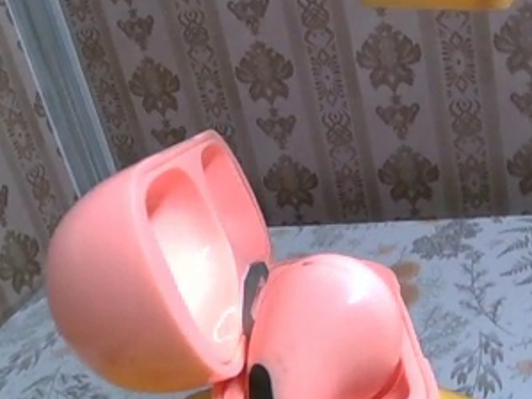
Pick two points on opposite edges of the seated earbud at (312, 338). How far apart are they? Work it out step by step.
True size: about 1.5 cm
Edges: (249, 338), (403, 338)
Apparent size = 403 - 249 = 154 px
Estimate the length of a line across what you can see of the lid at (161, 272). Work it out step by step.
True size: about 2.0 cm
Edges: (117, 175), (210, 379)
Apparent size = sqrt((210 - 117)^2 + (379 - 175)^2) = 224 px
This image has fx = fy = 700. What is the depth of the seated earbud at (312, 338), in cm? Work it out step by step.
Depth = focal length * true size / apparent size = 700 * 1.5 / 154 = 6.8 cm
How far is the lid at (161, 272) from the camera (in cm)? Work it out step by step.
Depth = focal length * true size / apparent size = 700 * 2.0 / 224 = 6.2 cm
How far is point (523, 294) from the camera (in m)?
0.565
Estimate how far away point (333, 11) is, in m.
0.713
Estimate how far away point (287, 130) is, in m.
0.791
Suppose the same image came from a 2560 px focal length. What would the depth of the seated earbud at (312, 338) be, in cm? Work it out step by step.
Depth = focal length * true size / apparent size = 2560 * 1.5 / 154 = 24.9 cm
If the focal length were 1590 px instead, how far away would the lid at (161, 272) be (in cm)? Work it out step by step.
Depth = focal length * true size / apparent size = 1590 * 2.0 / 224 = 14.2 cm
